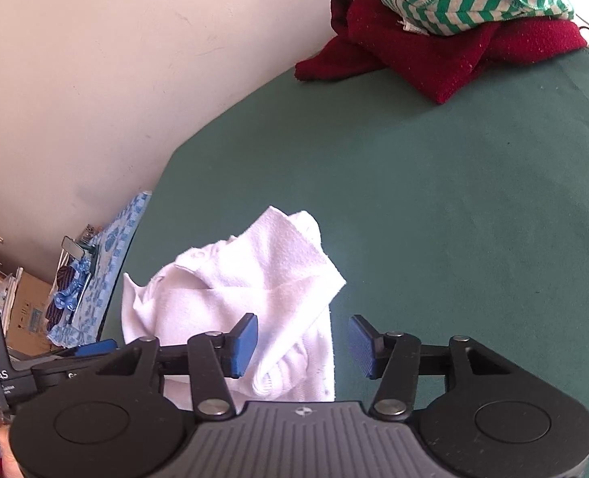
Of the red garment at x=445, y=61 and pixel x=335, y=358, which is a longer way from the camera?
The red garment at x=445, y=61.

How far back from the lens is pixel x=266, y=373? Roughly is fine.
16 centimeters.

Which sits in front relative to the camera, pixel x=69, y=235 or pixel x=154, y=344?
Pixel x=154, y=344.

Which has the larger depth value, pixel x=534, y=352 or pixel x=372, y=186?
Pixel x=372, y=186.

